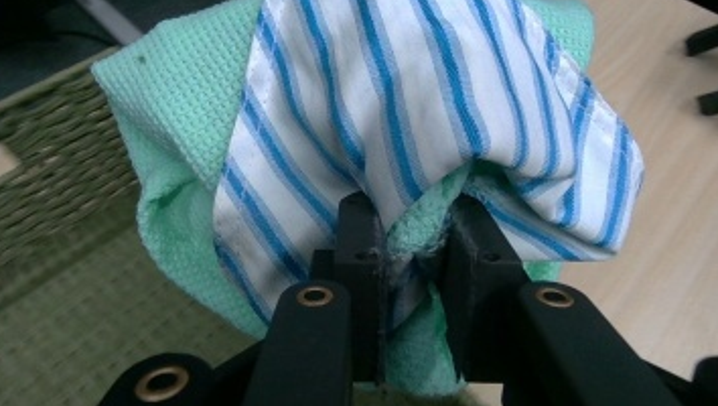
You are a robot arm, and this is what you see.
Question: The spot at (128, 39) and the spot at (248, 13): which one is nearer to the camera?
Answer: The spot at (248, 13).

Question: How far back from the lens is the spot at (534, 344)?
Answer: 2.5 in.

Question: If you stretched a string from the spot at (534, 344) straight to the spot at (47, 104), how long would it be?
Answer: 12.1 in.

Question: Which would the camera see as farther away: the spot at (585, 106) or the spot at (47, 104)?
Answer: The spot at (47, 104).

